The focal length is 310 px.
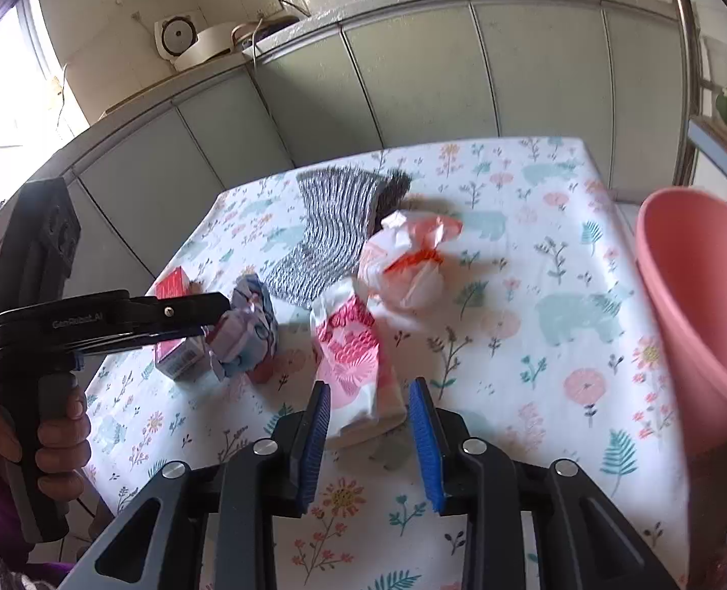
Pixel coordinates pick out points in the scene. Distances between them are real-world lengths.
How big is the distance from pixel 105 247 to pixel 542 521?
0.802 metres

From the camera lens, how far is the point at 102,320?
0.100 m

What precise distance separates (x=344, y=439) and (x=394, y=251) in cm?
10.4

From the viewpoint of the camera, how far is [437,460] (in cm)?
7.3

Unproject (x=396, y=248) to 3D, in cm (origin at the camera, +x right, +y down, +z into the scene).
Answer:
(1.9, -2.7, 17.8)

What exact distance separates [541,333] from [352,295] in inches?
4.19

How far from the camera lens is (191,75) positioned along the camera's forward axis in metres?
0.644

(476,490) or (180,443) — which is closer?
(476,490)

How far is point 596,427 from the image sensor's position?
0.344 ft

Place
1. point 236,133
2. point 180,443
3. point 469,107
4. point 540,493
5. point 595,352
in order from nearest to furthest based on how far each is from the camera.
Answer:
point 540,493 → point 595,352 → point 180,443 → point 469,107 → point 236,133

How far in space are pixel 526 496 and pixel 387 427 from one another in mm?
86

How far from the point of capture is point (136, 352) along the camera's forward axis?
0.883 feet

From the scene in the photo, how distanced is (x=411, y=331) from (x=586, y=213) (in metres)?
0.167

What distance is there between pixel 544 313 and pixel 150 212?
32.34 inches

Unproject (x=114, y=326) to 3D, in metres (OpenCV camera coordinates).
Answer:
(-0.111, 0.013, 0.106)

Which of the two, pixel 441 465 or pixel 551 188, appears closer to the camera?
pixel 441 465

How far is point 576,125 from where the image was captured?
2.244ft

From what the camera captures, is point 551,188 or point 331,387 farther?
point 551,188

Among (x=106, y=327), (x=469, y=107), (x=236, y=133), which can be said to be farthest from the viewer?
(x=236, y=133)

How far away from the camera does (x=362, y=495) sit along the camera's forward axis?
0.125m

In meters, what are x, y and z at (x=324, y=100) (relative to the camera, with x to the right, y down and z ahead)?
(-0.133, -0.660, 0.906)

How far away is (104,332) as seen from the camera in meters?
0.103

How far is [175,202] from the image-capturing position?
698mm
